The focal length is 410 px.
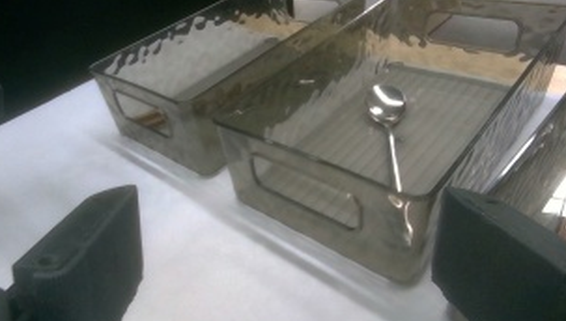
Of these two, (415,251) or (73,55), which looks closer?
(415,251)

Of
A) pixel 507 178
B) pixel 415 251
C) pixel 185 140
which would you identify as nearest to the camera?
pixel 507 178

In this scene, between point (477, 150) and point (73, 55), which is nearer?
point (477, 150)

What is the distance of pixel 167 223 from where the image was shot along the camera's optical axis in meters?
0.31

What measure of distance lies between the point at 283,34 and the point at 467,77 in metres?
0.24

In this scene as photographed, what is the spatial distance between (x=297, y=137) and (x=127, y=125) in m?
0.17

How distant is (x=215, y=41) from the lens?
0.50 meters

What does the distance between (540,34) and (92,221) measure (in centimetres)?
40.3

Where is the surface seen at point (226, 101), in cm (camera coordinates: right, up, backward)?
(-4.6, 4.8, -33.1)

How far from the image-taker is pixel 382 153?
1.133ft

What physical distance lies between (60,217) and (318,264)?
0.23m

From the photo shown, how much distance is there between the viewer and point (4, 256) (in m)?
0.30

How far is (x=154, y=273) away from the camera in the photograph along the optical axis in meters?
0.28

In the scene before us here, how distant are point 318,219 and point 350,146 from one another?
0.12m

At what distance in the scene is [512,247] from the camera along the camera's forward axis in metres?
0.07

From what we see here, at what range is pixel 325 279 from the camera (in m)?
0.26

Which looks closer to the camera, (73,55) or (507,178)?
(507,178)

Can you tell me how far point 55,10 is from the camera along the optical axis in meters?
0.52

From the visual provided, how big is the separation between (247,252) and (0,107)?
213mm

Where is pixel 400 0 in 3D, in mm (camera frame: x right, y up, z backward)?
(115, 158, -421)

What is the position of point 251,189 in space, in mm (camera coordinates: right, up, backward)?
(-24, -21, -295)

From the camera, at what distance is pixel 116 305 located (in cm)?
7.5

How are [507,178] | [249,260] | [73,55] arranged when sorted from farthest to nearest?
[73,55], [249,260], [507,178]
